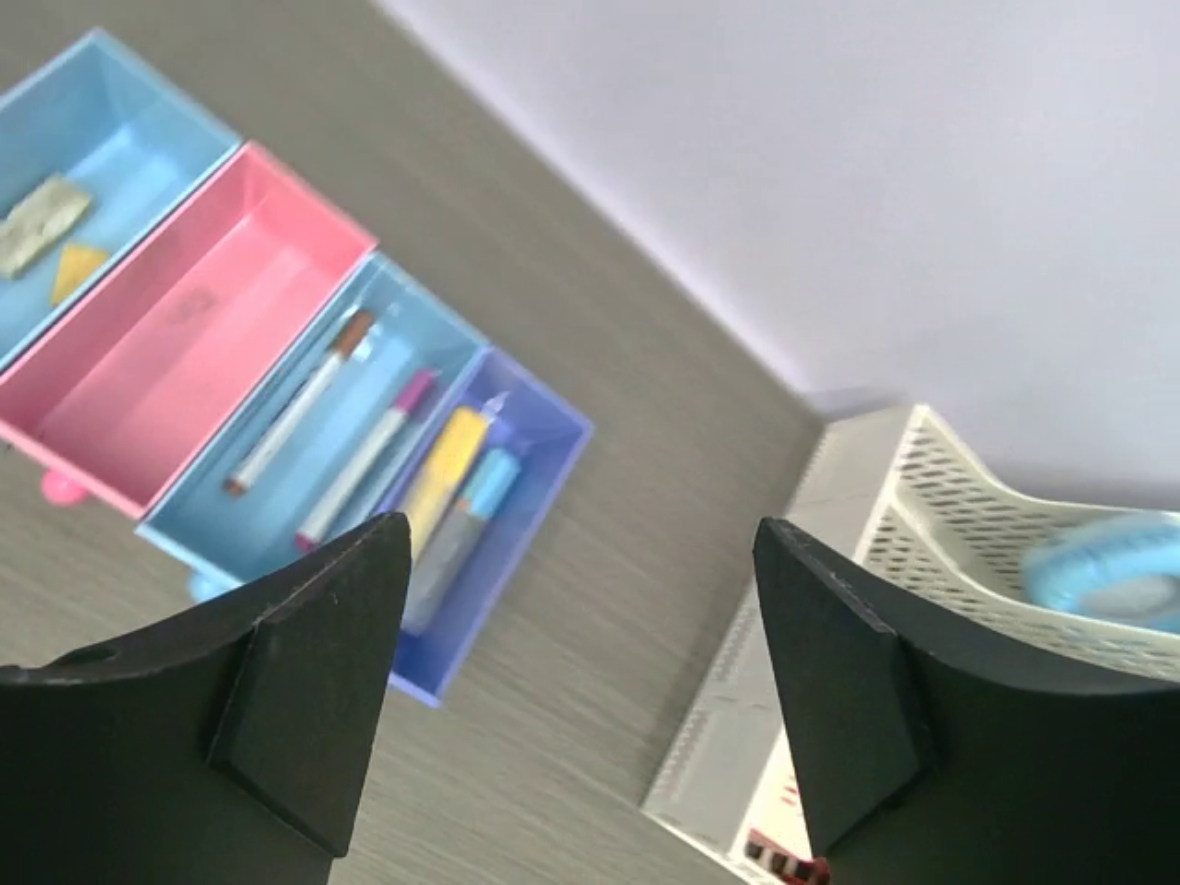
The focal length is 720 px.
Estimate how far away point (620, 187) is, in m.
0.50
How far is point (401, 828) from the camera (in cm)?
38.8
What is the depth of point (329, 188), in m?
0.43
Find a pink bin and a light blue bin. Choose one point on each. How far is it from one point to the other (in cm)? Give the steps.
Pink bin: at (124, 391), depth ≈ 35.9 cm
Light blue bin: at (235, 539), depth ≈ 37.0 cm
Gap across the image ≈ 9.1 cm
Depth gap = 37.0 − 35.9 = 1.1 cm
Distance = √(gap across the image² + depth gap²) = √(9.1² + 1.1²) = 9.2 cm
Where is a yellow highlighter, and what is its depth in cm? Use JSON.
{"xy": [448, 461], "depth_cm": 41.0}
